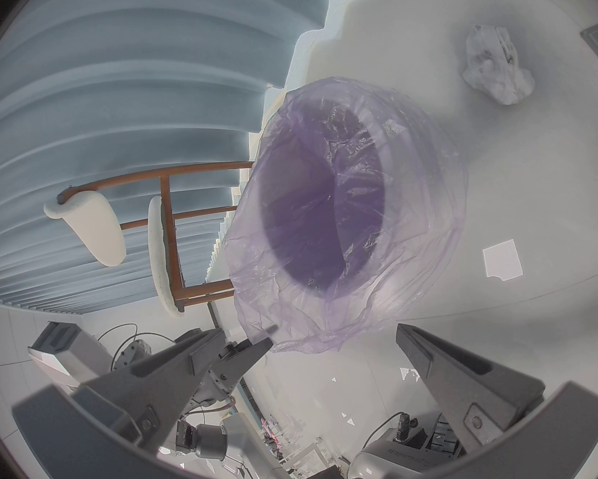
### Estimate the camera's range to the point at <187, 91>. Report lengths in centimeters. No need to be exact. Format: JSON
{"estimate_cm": 43}

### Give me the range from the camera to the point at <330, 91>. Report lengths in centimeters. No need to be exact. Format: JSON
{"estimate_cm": 13}

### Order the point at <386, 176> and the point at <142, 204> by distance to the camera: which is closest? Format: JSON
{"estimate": "point at <386, 176>"}

